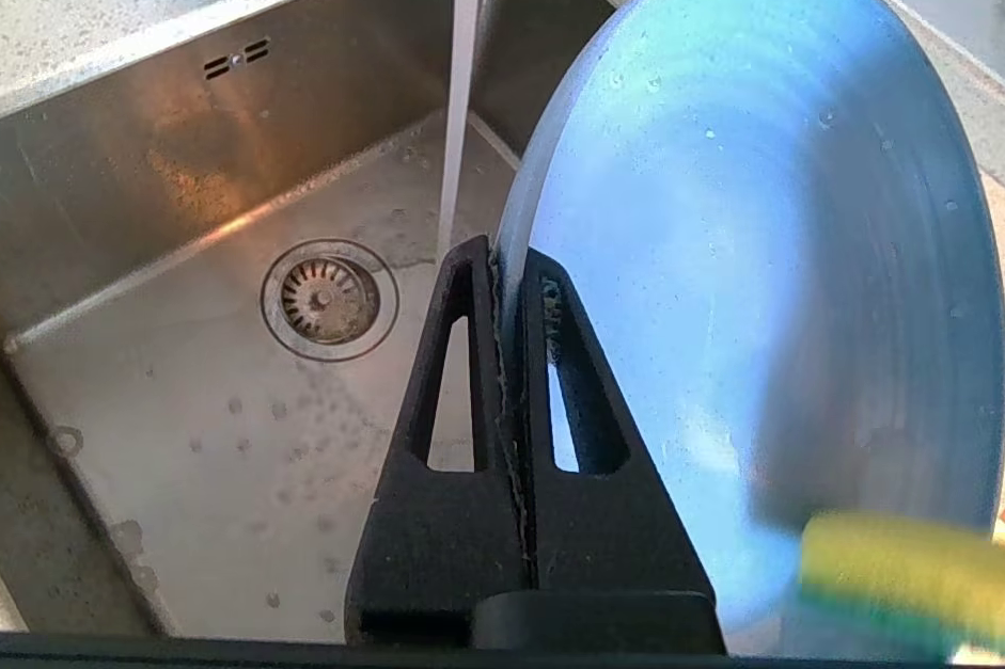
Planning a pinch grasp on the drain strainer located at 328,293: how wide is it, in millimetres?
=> 120mm
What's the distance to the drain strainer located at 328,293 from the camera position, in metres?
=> 0.623m
